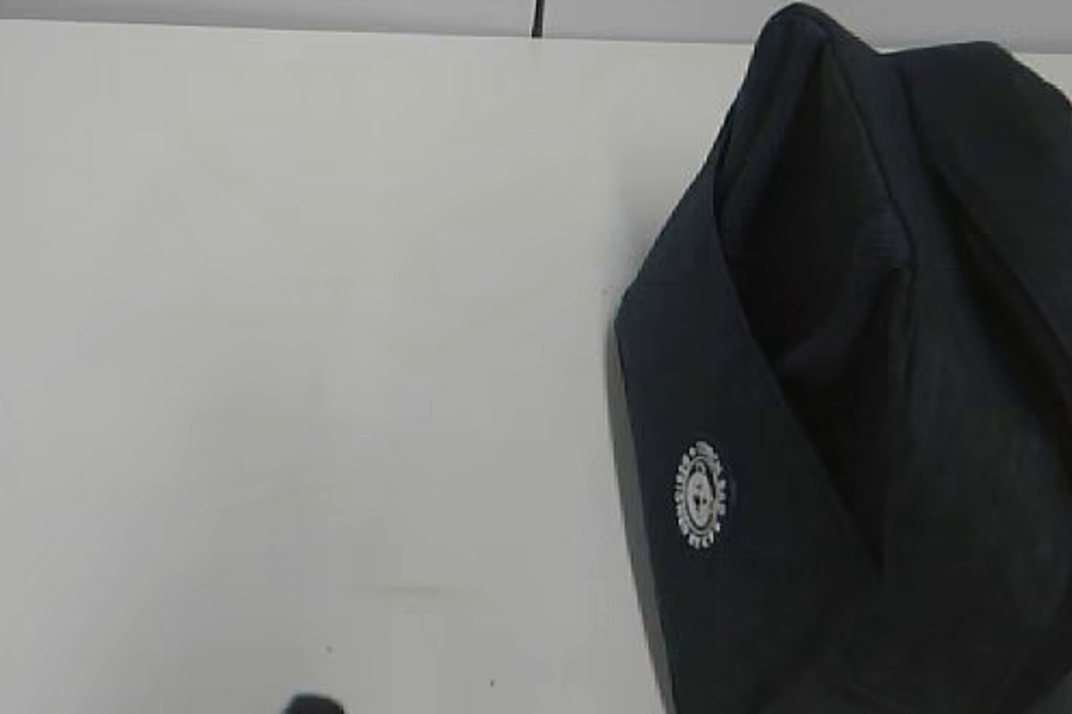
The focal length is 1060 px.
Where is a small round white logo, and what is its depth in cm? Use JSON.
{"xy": [701, 483], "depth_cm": 36.0}
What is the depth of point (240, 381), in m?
0.447
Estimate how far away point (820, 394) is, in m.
0.318
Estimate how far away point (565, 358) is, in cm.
46.4
